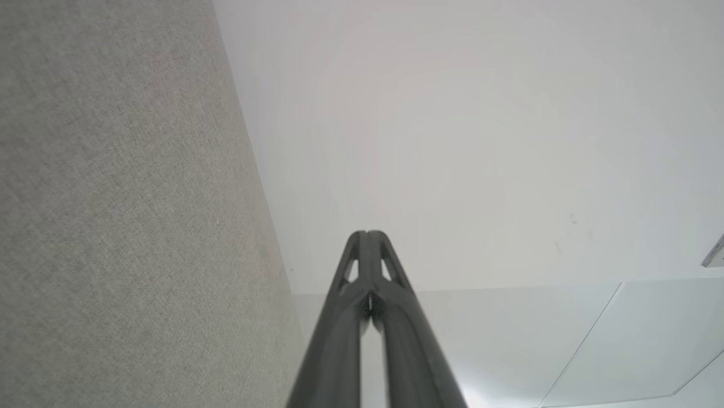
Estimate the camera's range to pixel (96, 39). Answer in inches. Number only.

6.6

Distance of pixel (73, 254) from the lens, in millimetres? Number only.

157

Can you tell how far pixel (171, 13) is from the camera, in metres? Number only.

0.238

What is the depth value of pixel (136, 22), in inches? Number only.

7.8

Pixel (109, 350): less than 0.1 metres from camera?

No

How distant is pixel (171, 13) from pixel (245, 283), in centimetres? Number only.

26.6

